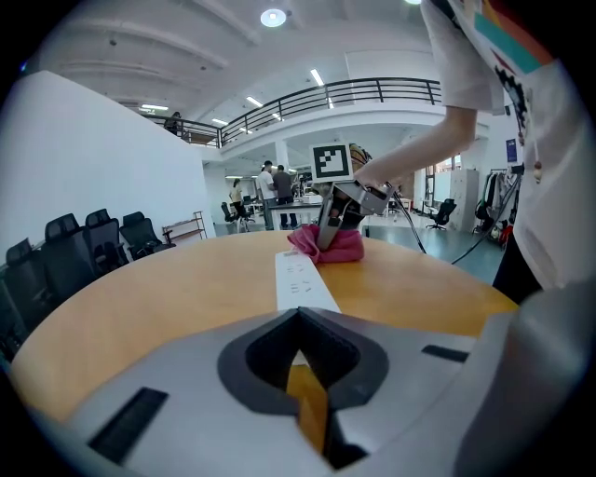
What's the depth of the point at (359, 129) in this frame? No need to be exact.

9 ft

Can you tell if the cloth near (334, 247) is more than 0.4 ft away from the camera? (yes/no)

Yes

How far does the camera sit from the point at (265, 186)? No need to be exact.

10 ft

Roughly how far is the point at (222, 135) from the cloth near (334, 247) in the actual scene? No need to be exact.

21 ft

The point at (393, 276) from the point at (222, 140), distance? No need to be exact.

21 ft

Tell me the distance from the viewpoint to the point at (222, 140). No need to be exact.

14 ft

